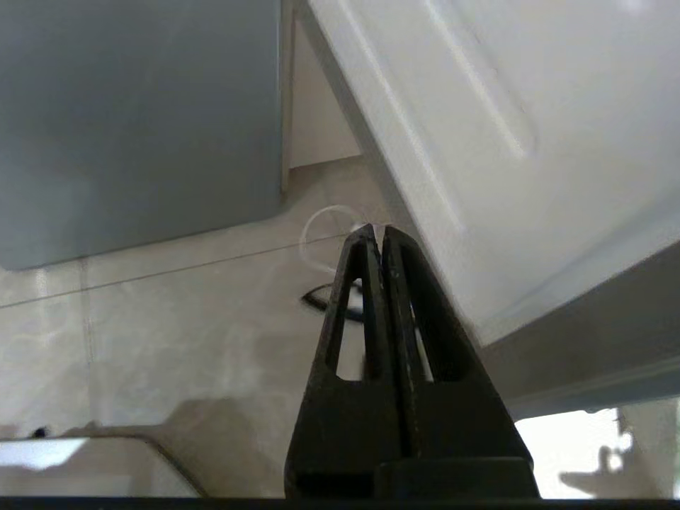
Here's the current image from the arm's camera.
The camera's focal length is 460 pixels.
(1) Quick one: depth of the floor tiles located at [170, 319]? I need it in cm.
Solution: 101.5 cm.
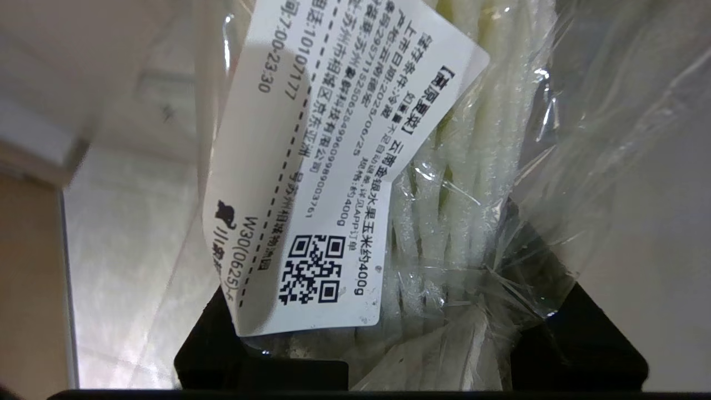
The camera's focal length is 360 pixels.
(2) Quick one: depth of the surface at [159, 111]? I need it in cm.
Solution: 88.5 cm.
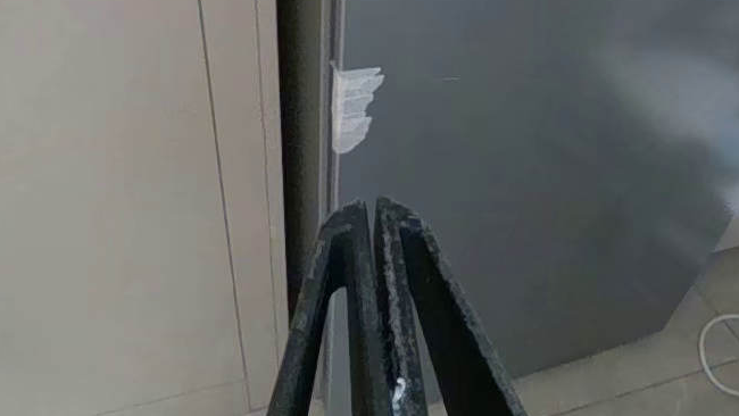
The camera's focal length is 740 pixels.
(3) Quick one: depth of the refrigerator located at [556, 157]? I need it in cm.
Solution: 82.6 cm.
